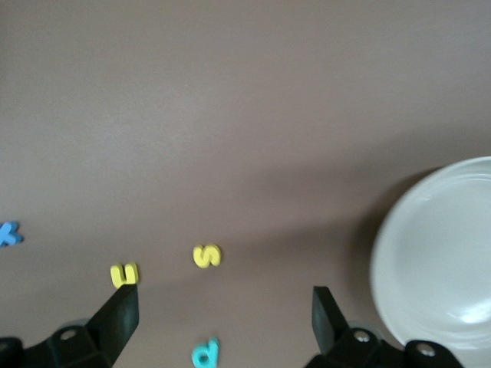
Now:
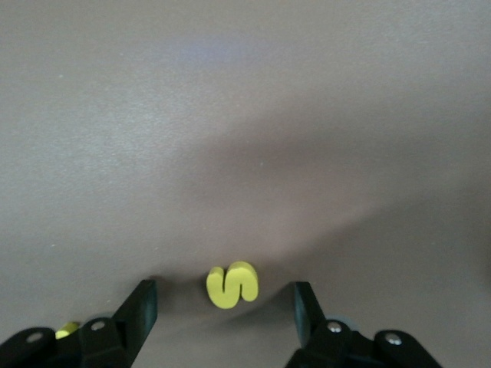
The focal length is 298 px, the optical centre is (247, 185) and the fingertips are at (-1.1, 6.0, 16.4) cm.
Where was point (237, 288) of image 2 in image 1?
[209, 258]
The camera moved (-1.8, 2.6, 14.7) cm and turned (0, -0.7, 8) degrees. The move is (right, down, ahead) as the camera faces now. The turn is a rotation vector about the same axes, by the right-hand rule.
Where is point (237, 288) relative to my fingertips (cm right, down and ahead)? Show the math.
Match in image 1: (209, 258)
Lens distortion: small
Corrected for the turn = (209, 258) rotated by (0, 0.7, -8) degrees = (223, 262)
Disparity in y = 262 - 288 = -26 px
Pixels from centre = 262 - 185 = 77 px
Depth = (focal length * move down - pixels from centre * move ahead) / disparity = (298 * 2.6 - 77 * 14.7) / (-26) = (774.8 - 1131.9) / (-26) = -357.1 / (-26) = 13.7 cm
Right of the camera = (x - centre x) * depth / focal length = (237 - 247) * 13.7 / 298 = -0.5 cm
Down from the camera = (y - centre y) * depth / focal length = (288 - 185) * 13.7 / 298 = 4.7 cm
Offset = (right, down, depth) - fingertips = (-0.5, 4.7, 13.7) - (-1.1, 6.0, 16.4) = (0.6, -1.3, -2.7) cm
Would the fingertips close on that exact spot? maybe
